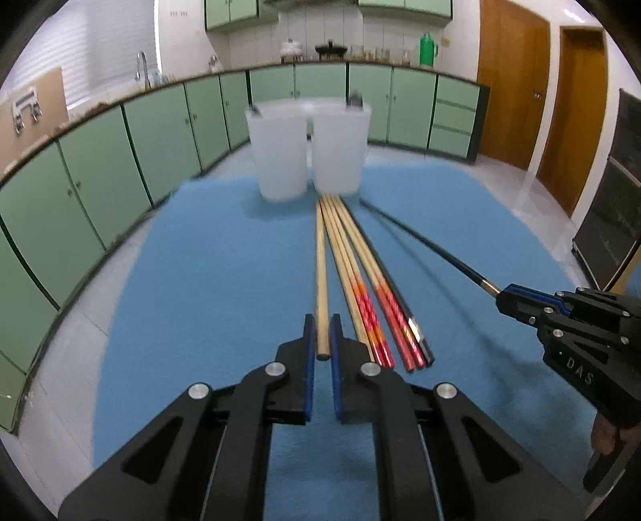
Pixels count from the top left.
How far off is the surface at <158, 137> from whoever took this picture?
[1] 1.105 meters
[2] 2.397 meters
[1]

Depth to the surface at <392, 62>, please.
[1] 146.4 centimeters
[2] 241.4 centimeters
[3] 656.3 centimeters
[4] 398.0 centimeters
[1]

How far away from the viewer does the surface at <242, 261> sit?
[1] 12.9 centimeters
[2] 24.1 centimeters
[2]

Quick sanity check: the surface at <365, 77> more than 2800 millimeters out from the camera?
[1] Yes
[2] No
[2]

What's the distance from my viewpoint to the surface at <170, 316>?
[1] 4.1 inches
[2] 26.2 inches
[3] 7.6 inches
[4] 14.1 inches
[3]

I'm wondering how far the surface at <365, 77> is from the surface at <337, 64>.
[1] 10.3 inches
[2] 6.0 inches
[1]

